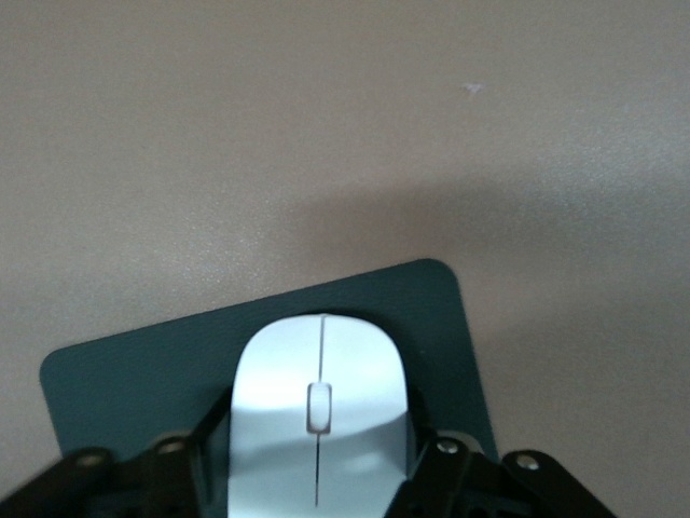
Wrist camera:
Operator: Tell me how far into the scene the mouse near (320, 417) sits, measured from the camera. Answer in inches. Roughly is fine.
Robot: 5 in
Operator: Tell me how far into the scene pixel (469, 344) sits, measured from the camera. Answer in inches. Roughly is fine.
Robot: 6 in
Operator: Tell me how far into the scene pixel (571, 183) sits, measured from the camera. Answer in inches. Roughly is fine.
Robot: 6 in
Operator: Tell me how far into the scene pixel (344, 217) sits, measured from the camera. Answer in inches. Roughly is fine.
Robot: 6 in
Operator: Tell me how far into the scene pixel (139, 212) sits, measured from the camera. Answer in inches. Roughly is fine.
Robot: 6 in
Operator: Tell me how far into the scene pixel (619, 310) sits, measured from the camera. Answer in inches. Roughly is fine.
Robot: 6 in
